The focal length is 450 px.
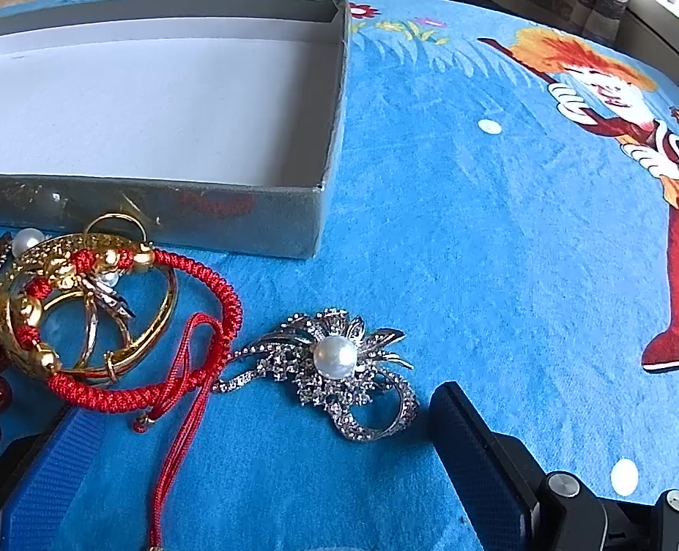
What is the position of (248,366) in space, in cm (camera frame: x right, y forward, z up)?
(-2.6, 12.5, -2.6)

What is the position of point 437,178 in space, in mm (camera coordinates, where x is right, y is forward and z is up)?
(42, 184, 40)

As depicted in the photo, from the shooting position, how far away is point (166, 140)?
0.179 m

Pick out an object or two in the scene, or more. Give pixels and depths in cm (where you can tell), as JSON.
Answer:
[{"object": "red cord bracelet", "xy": [231, 314]}, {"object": "silver pearl brooch", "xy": [334, 369], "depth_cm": 11.7}, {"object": "gold bangle", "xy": [81, 304]}]

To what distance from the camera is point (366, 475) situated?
11.1 cm

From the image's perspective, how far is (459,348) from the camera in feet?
0.449

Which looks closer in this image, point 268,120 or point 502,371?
point 502,371

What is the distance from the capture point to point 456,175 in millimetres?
187

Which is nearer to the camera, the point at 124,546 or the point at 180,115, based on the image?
the point at 124,546

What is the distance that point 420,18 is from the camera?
0.991 ft

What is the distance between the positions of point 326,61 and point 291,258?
13.7 centimetres

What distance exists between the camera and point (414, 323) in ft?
0.461

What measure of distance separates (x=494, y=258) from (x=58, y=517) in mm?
157

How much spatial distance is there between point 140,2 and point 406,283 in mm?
235

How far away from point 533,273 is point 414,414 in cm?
7.5

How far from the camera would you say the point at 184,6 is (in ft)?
0.746

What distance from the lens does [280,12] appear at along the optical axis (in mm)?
231

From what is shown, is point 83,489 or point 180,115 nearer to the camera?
point 83,489
